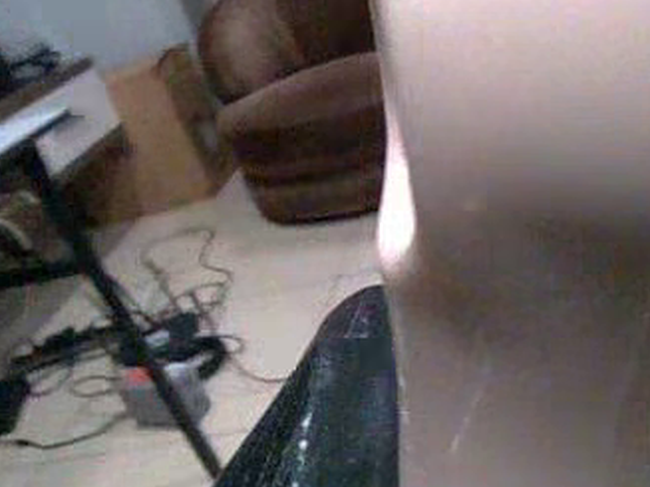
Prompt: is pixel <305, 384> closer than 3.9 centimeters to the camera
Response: no

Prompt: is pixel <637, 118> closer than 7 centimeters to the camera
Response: yes

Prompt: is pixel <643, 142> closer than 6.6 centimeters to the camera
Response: yes

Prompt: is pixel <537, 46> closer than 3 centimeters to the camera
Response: no

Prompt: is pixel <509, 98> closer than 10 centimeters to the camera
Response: yes

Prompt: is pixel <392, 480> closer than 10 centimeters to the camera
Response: yes

